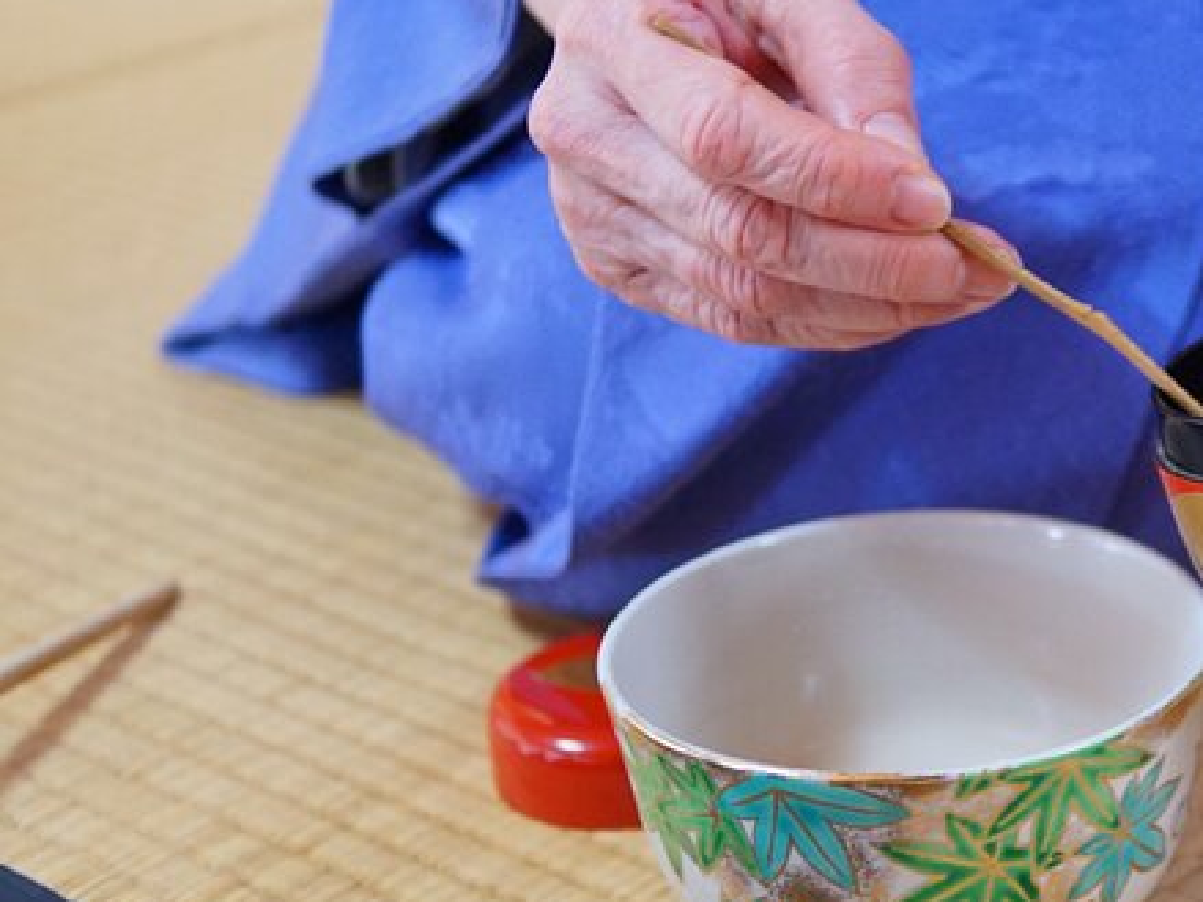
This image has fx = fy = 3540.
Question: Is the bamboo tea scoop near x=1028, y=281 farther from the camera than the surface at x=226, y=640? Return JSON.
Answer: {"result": false}

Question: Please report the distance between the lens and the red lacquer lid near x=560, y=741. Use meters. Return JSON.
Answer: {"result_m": 0.774}

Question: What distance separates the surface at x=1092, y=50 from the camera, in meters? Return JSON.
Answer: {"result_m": 0.823}

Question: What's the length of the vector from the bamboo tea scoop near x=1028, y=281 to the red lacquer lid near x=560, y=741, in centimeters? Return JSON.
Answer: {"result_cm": 17.0}

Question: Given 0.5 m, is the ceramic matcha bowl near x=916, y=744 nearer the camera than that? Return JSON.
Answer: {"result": false}

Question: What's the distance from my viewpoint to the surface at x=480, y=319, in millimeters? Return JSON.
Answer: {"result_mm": 861}

